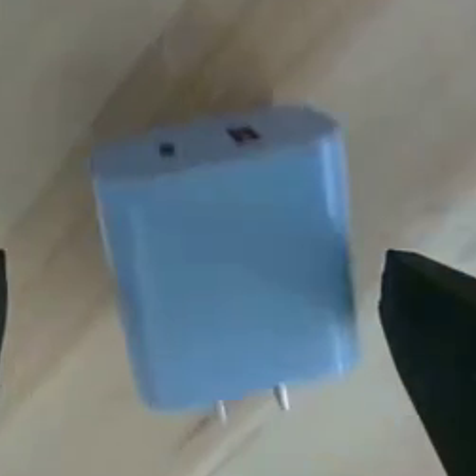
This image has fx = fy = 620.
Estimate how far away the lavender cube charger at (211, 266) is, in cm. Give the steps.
Actual size ≈ 3.9 cm
Opposite edges: (119, 282), (347, 244)
Apparent size = √((347 − 119)² + (282 − 244)²) = 231 px
Depth = focal length × actual size ÷ apparent size = 620 × 3.9 ÷ 231 = 10.5 cm
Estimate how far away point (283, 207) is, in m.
0.100
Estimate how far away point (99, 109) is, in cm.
12.0
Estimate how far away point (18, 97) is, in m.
0.118
